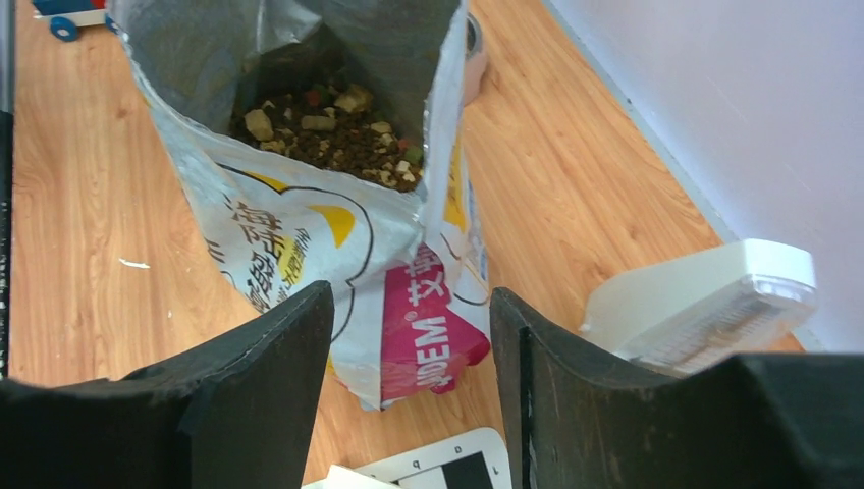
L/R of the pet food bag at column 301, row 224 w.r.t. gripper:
left
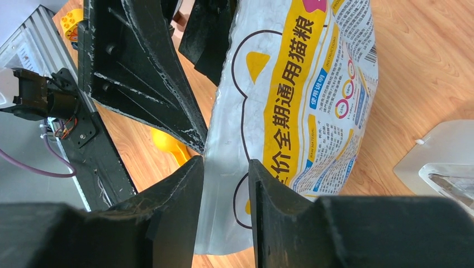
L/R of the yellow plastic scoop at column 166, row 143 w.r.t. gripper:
left
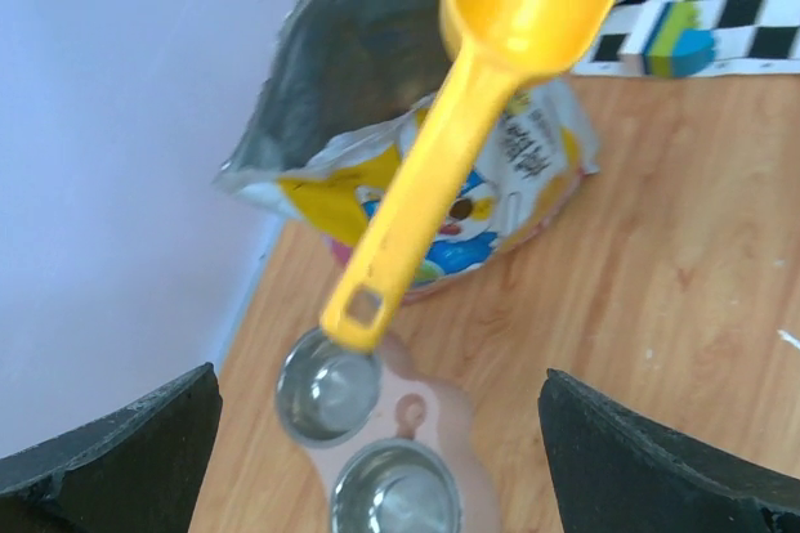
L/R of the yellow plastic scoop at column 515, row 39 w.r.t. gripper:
right
